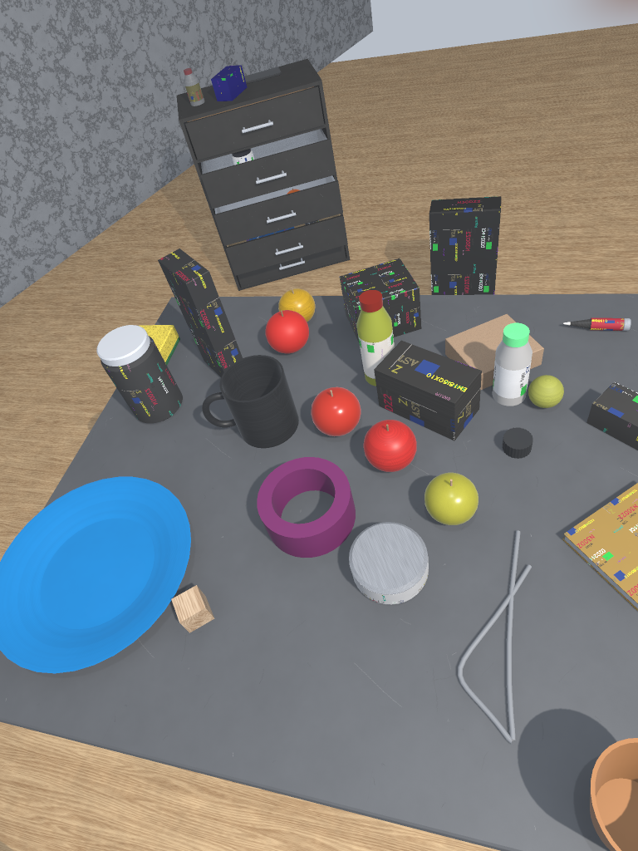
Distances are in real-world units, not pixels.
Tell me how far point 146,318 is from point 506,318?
2137 millimetres

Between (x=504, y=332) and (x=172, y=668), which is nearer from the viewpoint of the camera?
(x=172, y=668)

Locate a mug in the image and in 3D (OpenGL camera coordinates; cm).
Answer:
[262, 413], at (-7.3, 1.6, -71.4)

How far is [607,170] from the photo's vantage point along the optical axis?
271.5cm

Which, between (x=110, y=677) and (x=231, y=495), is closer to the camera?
(x=110, y=677)

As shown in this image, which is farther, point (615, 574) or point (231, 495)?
point (231, 495)

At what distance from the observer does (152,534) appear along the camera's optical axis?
70.2 centimetres

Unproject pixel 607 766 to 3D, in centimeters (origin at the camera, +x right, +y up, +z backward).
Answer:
(22.7, -26.8, -43.4)

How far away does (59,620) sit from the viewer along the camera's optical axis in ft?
2.128

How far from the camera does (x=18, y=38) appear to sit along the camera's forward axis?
8.472ft

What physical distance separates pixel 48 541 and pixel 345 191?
2.787 meters

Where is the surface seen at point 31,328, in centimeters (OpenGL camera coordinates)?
(-142.4, 47.9, -273.1)

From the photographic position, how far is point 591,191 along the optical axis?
262.6 cm

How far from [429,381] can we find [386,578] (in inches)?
9.99

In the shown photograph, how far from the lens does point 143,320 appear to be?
8.545 ft

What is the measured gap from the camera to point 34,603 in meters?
0.667

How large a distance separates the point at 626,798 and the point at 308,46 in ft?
16.110

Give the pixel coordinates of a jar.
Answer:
(139, 373)

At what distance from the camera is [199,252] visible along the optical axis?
291.3 centimetres
